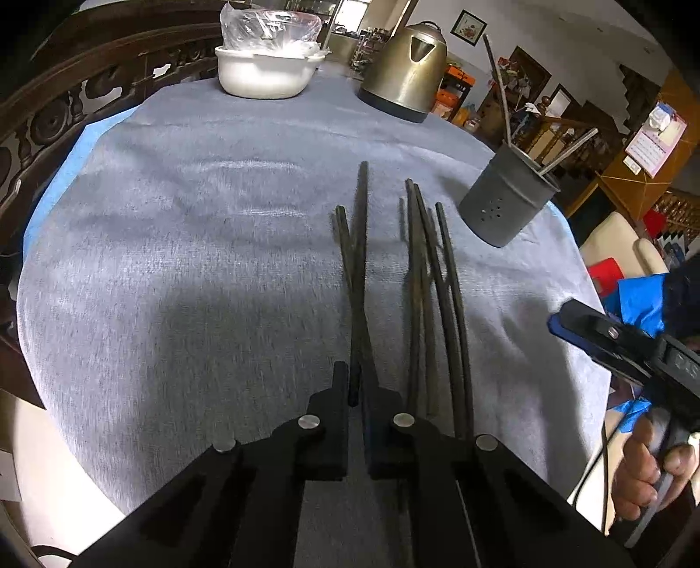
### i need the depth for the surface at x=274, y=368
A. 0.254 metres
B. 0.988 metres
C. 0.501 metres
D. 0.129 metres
D

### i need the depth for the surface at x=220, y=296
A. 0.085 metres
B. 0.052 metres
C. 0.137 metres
C

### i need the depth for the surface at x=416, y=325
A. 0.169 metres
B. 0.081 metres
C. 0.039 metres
A

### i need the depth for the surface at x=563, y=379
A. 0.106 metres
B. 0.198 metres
B

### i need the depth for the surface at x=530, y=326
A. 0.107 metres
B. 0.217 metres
B

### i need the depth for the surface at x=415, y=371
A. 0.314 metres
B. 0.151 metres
B

